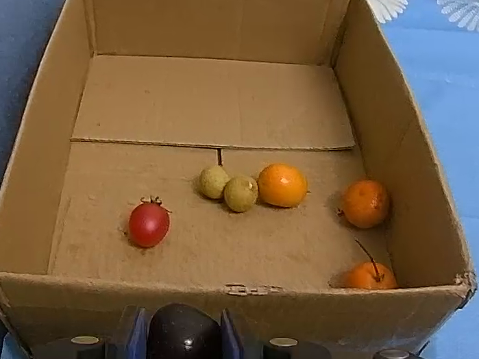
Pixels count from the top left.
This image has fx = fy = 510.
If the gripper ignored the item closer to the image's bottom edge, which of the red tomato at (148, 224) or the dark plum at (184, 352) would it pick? the red tomato
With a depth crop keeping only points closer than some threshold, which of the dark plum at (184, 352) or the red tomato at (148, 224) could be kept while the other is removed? the dark plum
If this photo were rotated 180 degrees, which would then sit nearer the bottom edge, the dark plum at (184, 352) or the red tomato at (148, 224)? the red tomato
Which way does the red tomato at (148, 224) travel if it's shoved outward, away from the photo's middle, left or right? left
